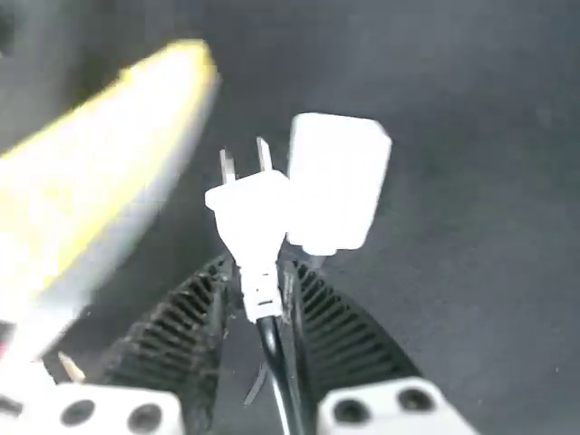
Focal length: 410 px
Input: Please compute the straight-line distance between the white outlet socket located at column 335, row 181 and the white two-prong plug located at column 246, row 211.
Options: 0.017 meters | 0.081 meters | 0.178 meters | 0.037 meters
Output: 0.037 meters
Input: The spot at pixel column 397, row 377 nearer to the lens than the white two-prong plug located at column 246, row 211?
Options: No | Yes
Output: Yes
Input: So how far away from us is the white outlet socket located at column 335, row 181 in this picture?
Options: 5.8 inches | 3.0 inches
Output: 5.8 inches
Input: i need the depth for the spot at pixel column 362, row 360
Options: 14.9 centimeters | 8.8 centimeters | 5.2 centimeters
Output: 8.8 centimeters
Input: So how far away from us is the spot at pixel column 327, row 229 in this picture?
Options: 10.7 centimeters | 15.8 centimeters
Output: 15.8 centimeters
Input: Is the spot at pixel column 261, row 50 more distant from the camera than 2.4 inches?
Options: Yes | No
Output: Yes
